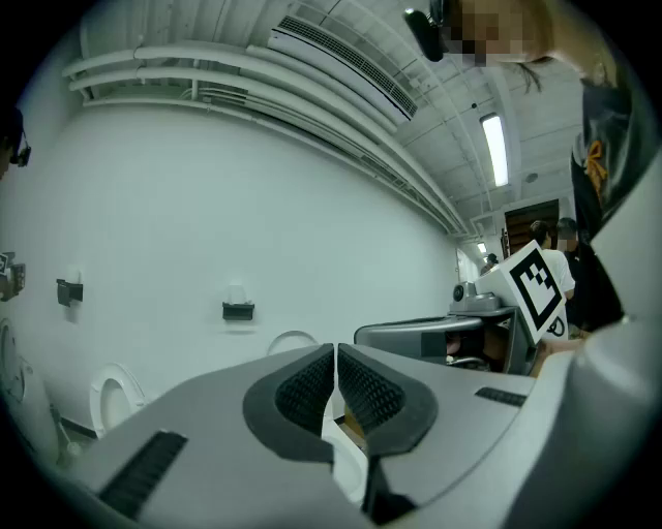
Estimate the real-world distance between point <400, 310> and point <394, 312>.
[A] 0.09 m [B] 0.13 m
[B] 0.13 m

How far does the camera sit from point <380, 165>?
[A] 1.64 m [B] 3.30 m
[A] 1.64 m

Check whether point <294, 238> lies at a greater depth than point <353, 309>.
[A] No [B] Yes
[A] No

